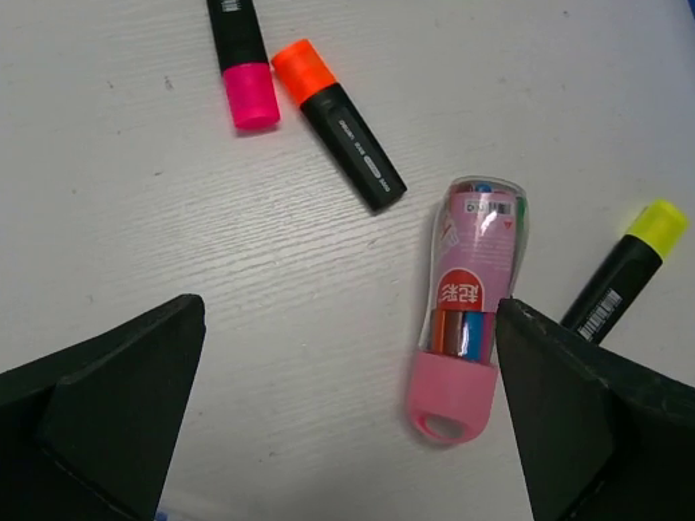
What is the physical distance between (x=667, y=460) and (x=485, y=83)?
0.967ft

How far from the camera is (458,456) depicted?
0.935 ft

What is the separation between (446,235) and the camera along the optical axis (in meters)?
0.27

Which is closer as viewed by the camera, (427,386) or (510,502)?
(427,386)

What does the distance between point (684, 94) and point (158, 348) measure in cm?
36.9

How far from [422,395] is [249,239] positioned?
12.3 cm

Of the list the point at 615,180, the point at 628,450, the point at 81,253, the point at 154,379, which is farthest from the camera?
the point at 615,180

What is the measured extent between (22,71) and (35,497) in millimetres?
283

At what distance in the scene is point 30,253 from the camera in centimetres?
27.4

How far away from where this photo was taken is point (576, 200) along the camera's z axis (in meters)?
0.32

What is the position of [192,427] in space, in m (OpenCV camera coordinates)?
(-0.079, 0.085, 0.271)

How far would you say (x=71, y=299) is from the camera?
0.27 m

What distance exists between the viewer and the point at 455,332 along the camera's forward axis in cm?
25.7

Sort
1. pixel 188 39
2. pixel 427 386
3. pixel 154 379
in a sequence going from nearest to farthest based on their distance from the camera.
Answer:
pixel 154 379 → pixel 427 386 → pixel 188 39

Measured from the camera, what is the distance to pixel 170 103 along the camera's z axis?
0.968ft

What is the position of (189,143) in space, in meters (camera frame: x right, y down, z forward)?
(-0.088, -0.065, 0.293)

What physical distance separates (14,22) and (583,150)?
33.9 centimetres

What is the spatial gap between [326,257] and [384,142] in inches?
3.03

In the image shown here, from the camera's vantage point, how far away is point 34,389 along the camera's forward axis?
8.3 centimetres

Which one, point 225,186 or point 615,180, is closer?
point 225,186

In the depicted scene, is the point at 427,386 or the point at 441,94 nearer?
the point at 427,386

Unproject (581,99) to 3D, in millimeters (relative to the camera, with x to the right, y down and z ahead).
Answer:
(150, -103, 328)

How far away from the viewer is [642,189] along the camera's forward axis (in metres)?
0.32
